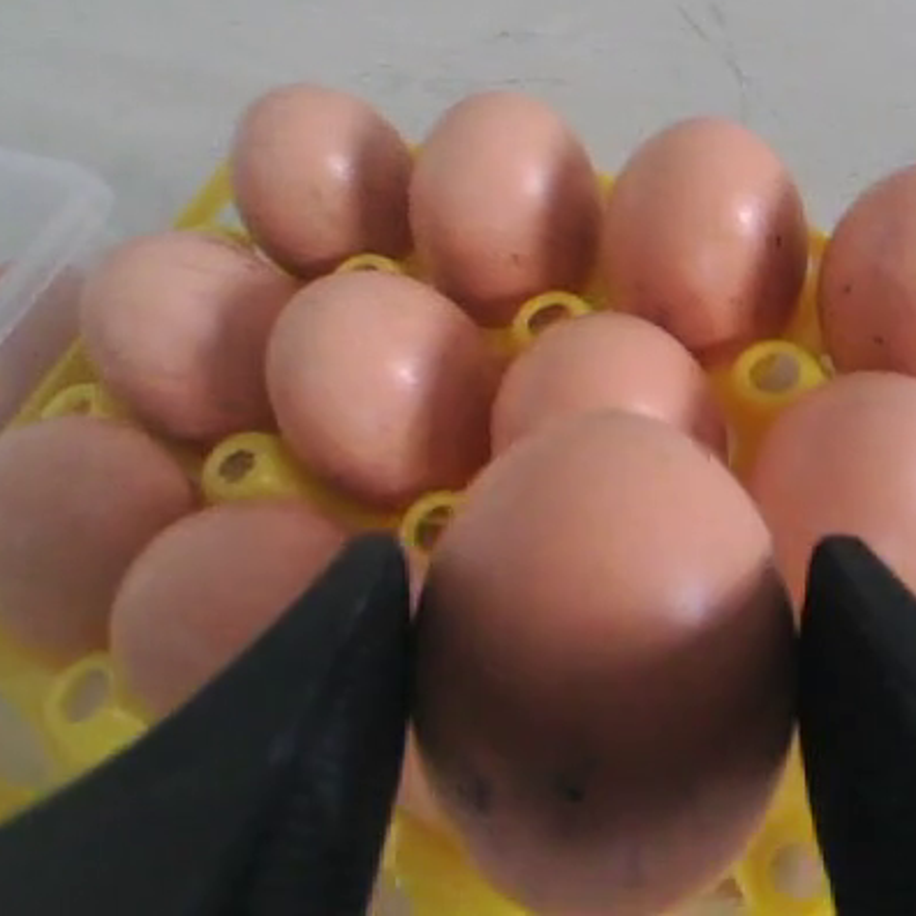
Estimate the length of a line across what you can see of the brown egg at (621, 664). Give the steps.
Physical size ≈ 3.6 cm
Edge pixels: (418, 657), (792, 670)
Size in pixels = √((792 − 418)² + (670 − 657)²) = 374 px
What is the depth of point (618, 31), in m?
0.348
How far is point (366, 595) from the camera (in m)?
0.101
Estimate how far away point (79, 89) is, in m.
0.401
